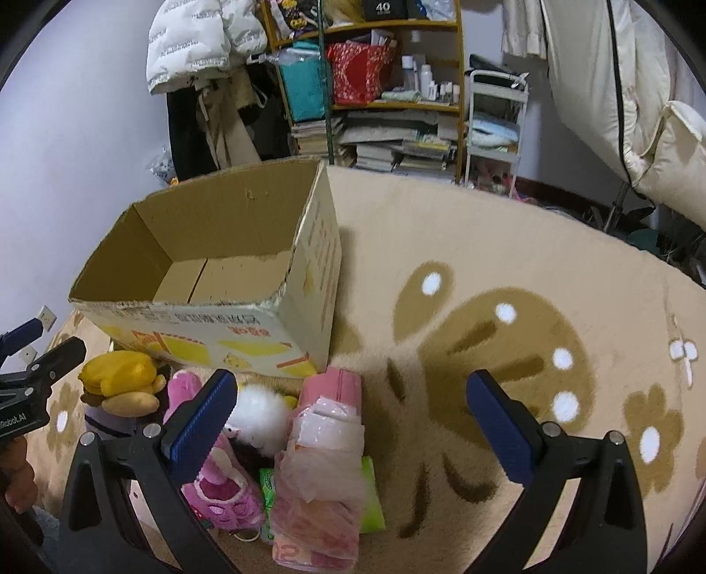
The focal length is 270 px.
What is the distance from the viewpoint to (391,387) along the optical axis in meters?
0.20

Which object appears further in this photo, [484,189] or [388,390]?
[484,189]

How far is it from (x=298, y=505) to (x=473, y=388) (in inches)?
4.07

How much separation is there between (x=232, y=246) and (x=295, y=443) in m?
0.23

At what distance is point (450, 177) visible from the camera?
95.6 cm

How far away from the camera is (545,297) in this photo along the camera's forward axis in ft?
0.74

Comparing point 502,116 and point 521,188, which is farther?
point 521,188

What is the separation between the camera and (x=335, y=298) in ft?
0.80

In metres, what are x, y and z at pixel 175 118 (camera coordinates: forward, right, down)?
(0.764, -0.718, -0.708)

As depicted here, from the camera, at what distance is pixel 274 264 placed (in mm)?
285

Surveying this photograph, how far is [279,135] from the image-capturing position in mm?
1054

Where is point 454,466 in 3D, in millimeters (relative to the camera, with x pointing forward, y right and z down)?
(152, 72, 121)

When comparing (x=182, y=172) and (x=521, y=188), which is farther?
(x=521, y=188)

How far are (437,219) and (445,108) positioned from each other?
718mm

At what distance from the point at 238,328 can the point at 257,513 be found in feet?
0.39

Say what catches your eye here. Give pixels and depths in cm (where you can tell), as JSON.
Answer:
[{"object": "yellow plush", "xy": [117, 368]}, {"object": "beige patterned carpet", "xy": [507, 309], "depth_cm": 22.4}, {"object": "white fluffy toy", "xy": [258, 415], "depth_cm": 15.9}, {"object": "pink plush", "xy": [216, 485], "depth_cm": 11.4}, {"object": "white trolley", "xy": [493, 128], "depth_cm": 72.4}]

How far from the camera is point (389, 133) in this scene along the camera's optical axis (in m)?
0.92

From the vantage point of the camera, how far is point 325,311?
20.8 cm
